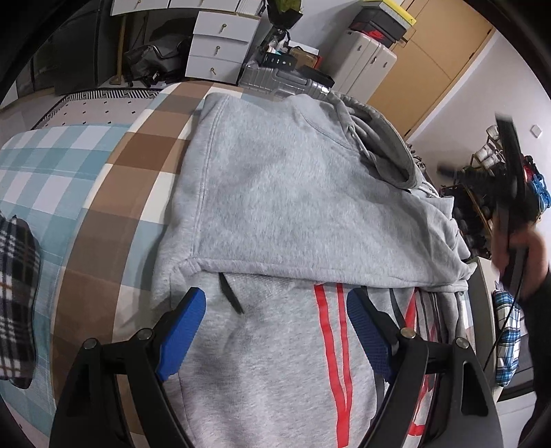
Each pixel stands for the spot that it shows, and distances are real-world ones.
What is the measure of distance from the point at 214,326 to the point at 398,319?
19.4 cm

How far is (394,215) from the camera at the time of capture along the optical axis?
25.2 cm

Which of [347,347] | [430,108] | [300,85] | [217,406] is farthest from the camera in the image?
[430,108]

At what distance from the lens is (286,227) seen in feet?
0.58

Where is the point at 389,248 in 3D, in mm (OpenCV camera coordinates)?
(125, 15, 213)

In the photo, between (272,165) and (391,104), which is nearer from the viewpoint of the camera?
(272,165)

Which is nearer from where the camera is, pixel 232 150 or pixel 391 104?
pixel 232 150

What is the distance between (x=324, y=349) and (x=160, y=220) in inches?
7.29

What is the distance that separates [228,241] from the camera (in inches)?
6.05

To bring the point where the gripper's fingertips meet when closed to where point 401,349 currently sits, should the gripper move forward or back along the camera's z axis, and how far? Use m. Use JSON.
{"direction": "back", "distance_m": 0.061}

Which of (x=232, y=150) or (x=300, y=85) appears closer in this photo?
(x=232, y=150)

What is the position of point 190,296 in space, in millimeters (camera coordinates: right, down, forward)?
(-47, 34, 107)

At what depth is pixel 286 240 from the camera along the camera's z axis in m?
0.17

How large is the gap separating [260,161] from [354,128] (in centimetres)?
21.2

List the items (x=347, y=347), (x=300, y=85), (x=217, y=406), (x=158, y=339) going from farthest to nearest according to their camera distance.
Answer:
(x=300, y=85), (x=347, y=347), (x=217, y=406), (x=158, y=339)

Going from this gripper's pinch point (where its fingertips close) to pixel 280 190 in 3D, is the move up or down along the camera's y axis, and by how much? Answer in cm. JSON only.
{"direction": "up", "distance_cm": 7.7}

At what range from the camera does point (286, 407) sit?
0.13 metres

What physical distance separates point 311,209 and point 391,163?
214mm

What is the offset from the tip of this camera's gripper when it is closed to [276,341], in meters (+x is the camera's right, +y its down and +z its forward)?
(0.000, 0.049, 0.024)

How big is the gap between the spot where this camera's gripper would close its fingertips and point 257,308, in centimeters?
4.0

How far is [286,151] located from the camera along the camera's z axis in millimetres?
230

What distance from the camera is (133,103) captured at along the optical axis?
0.80 meters

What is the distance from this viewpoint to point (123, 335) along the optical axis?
0.387 feet

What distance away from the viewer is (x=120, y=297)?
0.426 ft

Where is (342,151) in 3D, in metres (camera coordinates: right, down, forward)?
(0.097, -0.124, 0.286)

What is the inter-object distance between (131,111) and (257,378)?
1.24 m

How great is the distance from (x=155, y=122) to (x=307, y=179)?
21.8 cm
